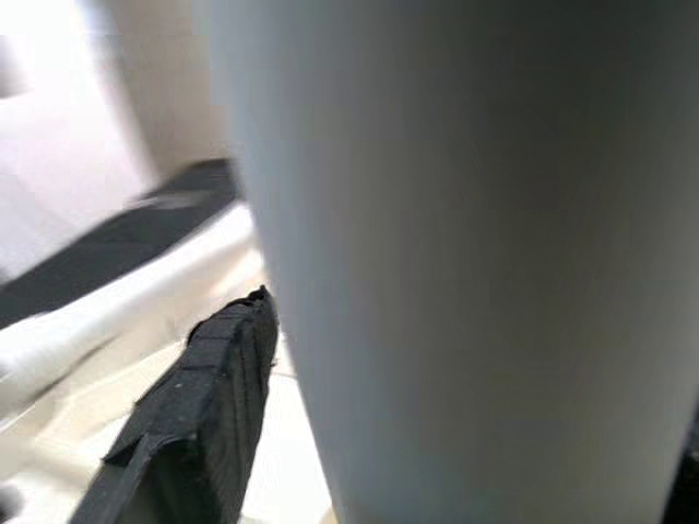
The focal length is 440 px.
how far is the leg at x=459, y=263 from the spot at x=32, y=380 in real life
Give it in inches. about 12.6 inches
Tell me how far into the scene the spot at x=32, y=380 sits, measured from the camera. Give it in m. about 0.276 metres
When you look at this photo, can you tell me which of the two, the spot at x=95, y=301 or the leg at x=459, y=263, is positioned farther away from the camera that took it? the spot at x=95, y=301
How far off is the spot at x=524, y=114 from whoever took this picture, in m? about 0.045 metres
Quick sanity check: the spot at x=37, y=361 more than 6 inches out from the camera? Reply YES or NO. YES
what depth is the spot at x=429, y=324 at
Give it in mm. about 53 millimetres
